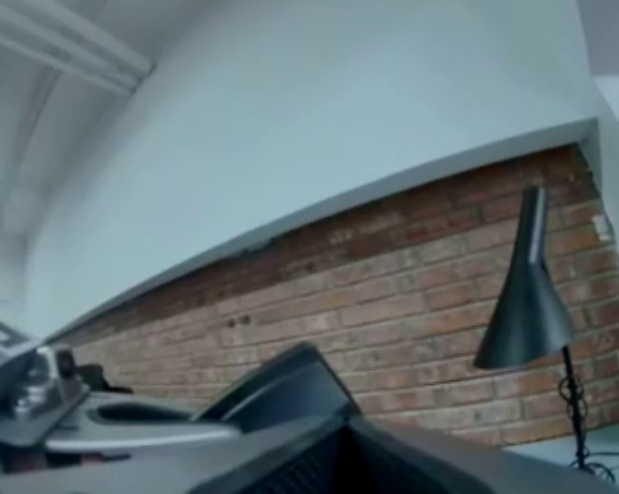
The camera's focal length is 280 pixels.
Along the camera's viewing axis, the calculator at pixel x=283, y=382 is 158 mm out.
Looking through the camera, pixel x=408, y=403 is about 583 mm away.
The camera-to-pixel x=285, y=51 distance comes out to 869 mm.
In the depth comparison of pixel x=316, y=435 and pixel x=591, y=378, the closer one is pixel x=316, y=435.
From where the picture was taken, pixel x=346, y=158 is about 651 mm away.
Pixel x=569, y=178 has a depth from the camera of 488 mm.
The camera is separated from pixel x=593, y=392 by 367 mm.
